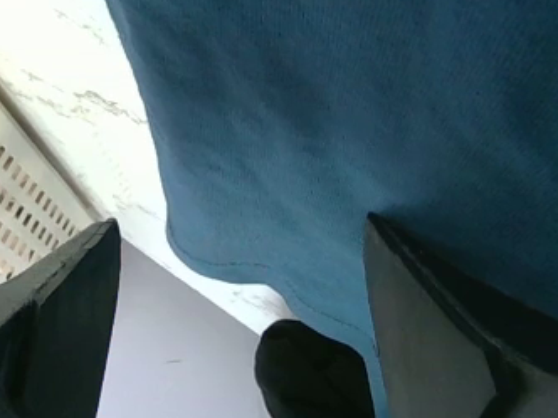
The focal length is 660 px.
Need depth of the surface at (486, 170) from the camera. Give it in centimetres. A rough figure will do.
About 10 centimetres from the camera.

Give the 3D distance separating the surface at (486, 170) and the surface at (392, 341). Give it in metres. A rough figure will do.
Estimated: 0.04 metres.

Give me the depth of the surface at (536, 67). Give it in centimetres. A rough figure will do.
Roughly 7 centimetres.

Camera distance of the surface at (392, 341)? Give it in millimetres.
Looks like 127 millimetres.

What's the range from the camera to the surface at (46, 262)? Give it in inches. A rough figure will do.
4 inches from the camera.

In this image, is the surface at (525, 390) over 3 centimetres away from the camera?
yes

